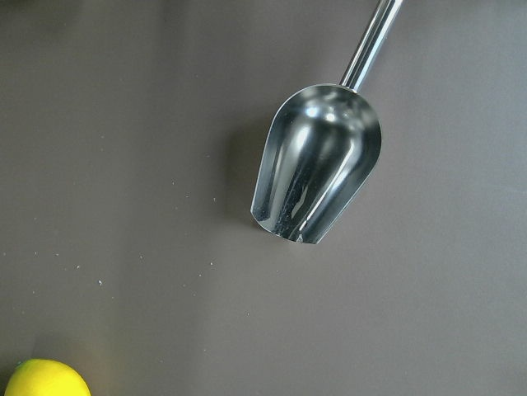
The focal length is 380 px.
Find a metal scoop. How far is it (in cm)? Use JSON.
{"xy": [323, 144], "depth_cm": 34.8}
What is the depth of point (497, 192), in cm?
36.5
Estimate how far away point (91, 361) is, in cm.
38.5
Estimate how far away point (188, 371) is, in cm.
38.2
